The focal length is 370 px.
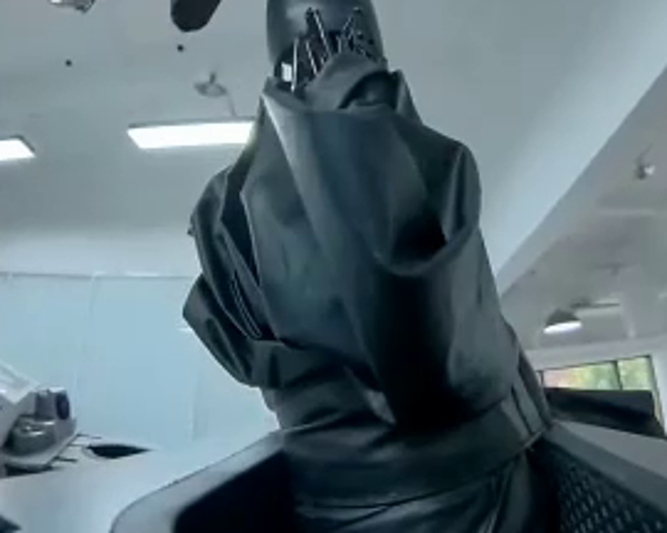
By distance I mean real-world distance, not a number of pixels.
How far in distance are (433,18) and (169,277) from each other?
9.209 ft

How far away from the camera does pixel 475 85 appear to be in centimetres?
260.2

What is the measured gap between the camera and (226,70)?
273.8 cm

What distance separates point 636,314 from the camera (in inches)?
173.02

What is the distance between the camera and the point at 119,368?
2889 millimetres

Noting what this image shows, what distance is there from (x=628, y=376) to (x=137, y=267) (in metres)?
8.14

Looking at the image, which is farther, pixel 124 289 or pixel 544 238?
pixel 124 289

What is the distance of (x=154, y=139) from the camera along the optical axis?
2.22 m

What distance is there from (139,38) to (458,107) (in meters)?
2.56

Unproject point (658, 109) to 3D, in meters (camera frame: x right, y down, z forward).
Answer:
(1.060, -0.528, 0.871)

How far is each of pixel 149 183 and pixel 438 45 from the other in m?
2.96

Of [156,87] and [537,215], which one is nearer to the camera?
[537,215]

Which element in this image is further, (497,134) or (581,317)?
(581,317)

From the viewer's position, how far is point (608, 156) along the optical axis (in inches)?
44.97

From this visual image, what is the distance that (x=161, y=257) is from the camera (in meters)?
3.17

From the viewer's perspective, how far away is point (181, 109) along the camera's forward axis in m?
3.12

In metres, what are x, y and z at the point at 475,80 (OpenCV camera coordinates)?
(1.054, -1.472, 2.554)
